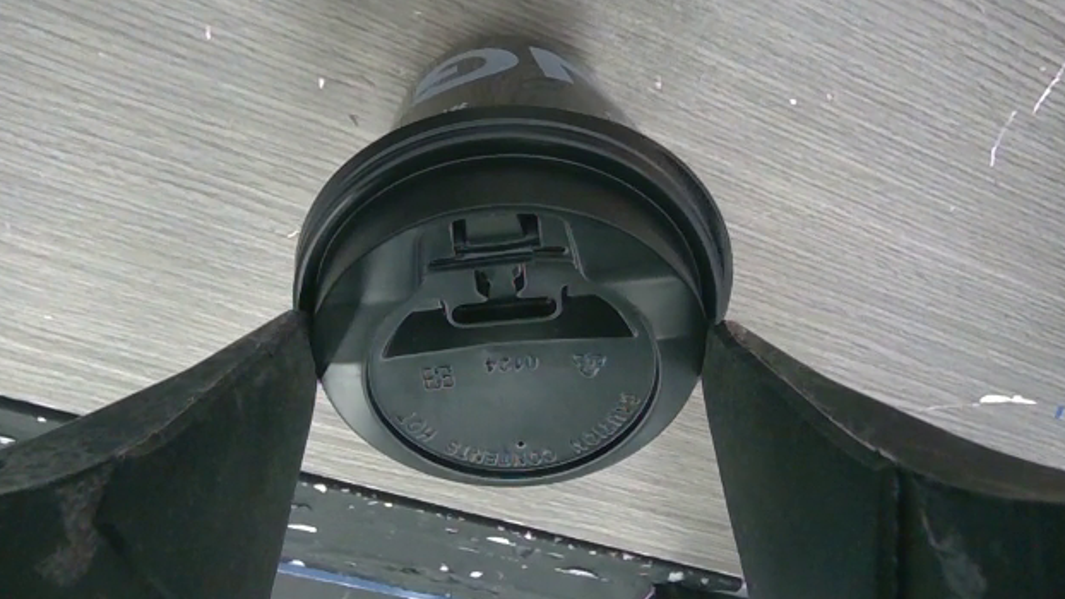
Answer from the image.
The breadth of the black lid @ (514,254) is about 0.082 metres.
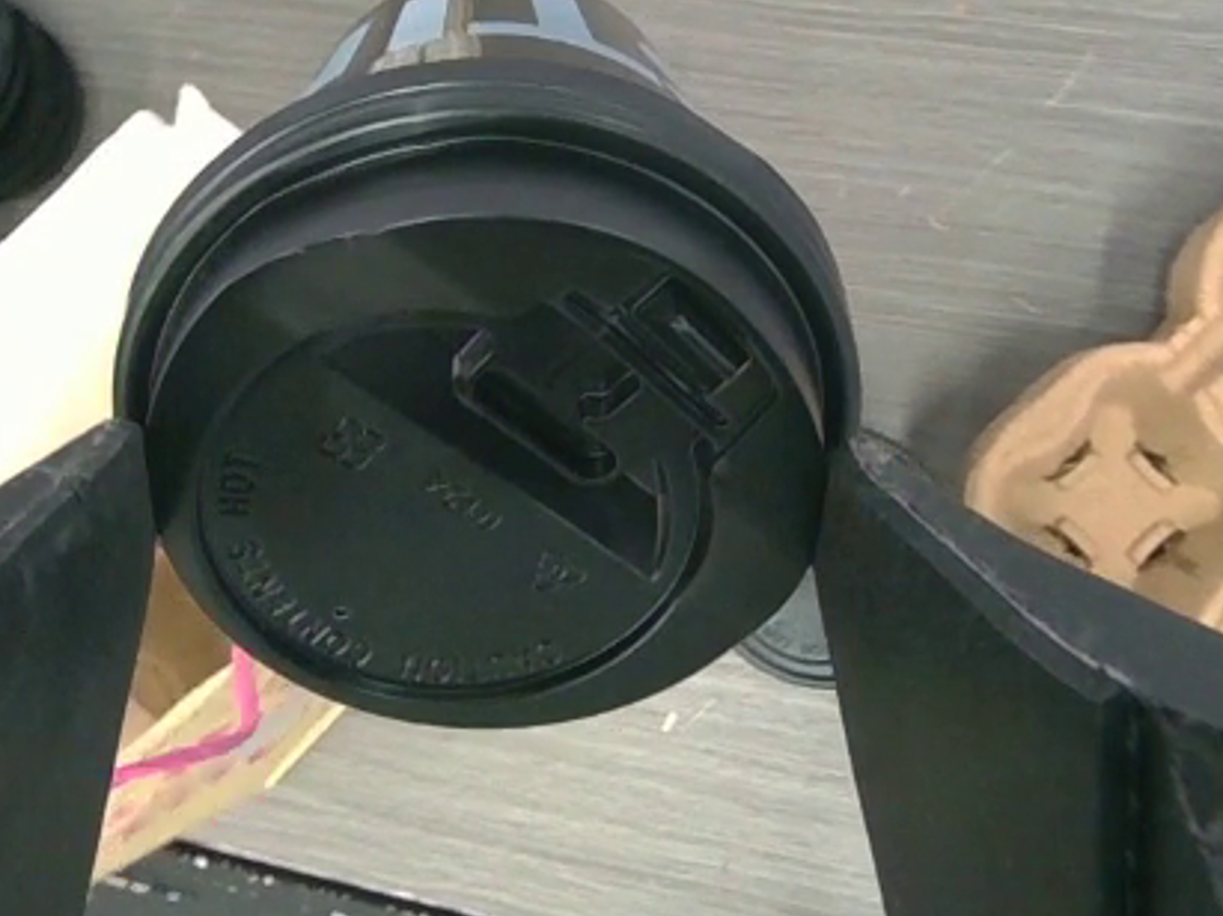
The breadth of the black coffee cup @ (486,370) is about 0.083 metres.
